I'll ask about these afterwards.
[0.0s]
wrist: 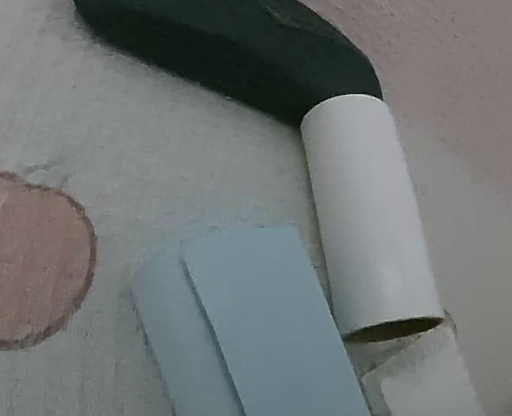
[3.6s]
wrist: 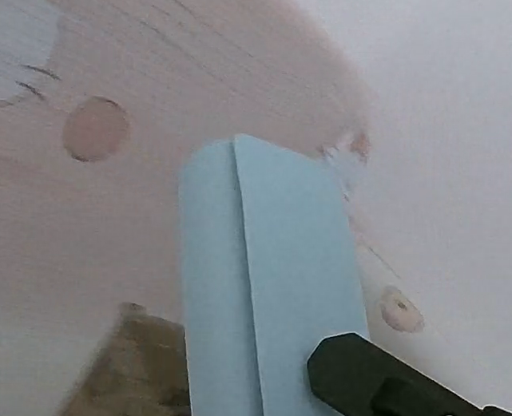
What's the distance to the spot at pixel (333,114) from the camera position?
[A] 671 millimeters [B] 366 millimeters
[A] 671 millimeters
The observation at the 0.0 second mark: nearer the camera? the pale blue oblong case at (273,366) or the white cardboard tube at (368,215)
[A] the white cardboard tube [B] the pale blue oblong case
[B] the pale blue oblong case
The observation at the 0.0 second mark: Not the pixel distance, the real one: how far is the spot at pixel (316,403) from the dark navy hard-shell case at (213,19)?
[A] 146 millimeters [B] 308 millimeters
[A] 146 millimeters
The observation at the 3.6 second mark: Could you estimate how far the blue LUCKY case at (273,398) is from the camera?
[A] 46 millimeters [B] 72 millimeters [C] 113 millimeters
[C] 113 millimeters
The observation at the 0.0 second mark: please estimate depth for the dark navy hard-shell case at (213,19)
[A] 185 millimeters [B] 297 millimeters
[A] 185 millimeters
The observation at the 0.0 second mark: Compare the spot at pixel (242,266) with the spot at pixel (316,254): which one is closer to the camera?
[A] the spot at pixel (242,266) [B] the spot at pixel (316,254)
[A] the spot at pixel (242,266)
